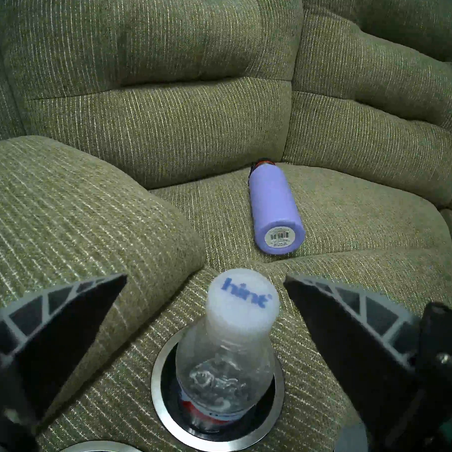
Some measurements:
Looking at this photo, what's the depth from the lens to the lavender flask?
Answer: Approximately 35.0 centimetres.
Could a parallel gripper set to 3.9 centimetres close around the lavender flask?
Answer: Nope.
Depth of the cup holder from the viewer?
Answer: Approximately 16.4 centimetres.
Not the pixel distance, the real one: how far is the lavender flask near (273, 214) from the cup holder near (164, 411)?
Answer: Approximately 27.0 centimetres.
